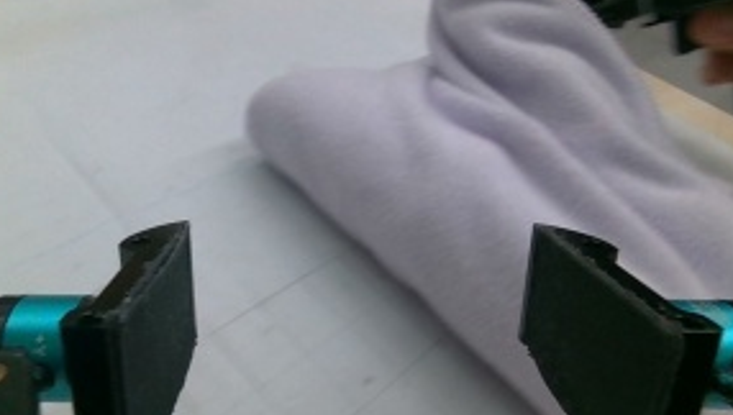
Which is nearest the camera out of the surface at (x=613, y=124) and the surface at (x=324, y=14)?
surface at (x=613, y=124)
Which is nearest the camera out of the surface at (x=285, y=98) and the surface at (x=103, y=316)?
surface at (x=103, y=316)
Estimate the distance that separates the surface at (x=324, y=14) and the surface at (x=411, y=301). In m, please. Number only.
0.233
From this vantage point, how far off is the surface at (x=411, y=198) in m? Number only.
0.183
